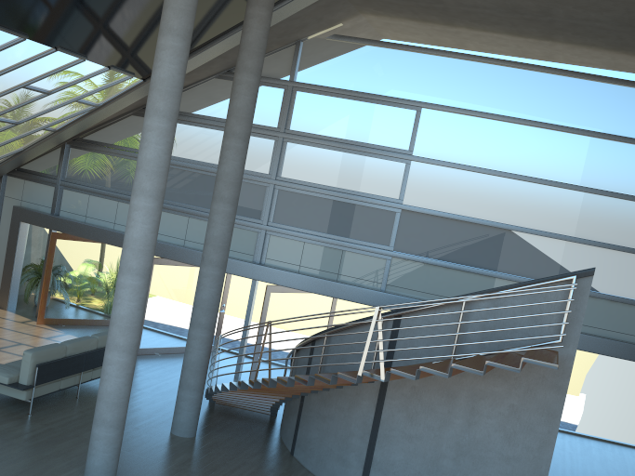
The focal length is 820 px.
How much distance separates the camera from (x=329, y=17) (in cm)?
1472

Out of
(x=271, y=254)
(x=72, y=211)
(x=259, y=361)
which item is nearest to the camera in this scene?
(x=259, y=361)

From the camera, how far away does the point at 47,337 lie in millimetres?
16212

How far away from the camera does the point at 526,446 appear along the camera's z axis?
9567mm

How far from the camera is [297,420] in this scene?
12037 mm

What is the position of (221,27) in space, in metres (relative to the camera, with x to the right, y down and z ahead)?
(-1.56, -3.43, 13.50)

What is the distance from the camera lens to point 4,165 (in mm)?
17396

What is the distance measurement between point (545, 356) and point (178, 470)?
492cm

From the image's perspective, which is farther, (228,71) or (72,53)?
(228,71)

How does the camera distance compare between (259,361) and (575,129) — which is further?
(575,129)

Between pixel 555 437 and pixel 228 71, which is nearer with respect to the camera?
pixel 555 437

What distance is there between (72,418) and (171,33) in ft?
19.0

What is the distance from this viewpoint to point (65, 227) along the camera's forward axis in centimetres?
1707

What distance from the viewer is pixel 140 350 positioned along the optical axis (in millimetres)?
16179

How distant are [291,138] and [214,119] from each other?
65.6 inches

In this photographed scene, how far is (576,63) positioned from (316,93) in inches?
197

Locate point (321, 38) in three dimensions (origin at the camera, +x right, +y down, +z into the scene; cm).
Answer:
(7, -369, 1541)

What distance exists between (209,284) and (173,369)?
443cm

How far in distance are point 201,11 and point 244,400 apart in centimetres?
597

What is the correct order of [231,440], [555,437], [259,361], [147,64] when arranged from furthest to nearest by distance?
[147,64] → [231,440] → [259,361] → [555,437]

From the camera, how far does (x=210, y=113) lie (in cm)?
1609

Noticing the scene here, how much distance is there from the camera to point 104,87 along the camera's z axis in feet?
48.0

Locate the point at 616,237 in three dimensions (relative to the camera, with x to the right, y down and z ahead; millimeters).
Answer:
(5251, -4, 14608)
